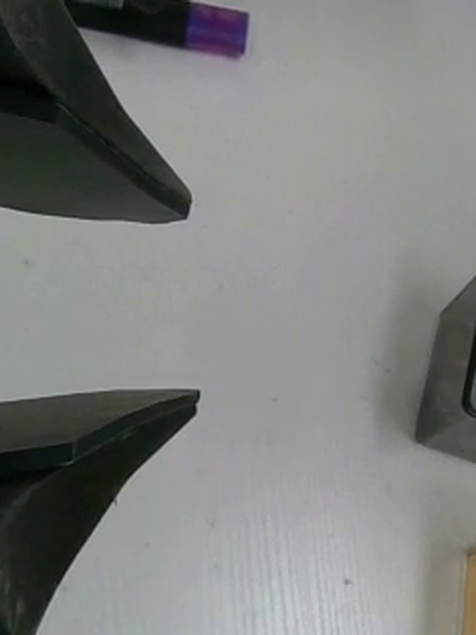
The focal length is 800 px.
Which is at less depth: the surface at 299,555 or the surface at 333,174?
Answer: The surface at 299,555.
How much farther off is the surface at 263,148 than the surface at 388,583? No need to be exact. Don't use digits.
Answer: Seven centimetres.
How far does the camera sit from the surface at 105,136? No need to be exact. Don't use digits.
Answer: Ten centimetres.
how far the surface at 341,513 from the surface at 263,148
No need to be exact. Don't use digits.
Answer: Nineteen centimetres.
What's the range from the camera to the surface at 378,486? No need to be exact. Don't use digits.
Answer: Thirty-six centimetres.
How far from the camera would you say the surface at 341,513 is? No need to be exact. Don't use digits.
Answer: Thirty-five centimetres.
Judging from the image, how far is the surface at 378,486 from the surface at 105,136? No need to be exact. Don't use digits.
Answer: Twenty-nine centimetres.
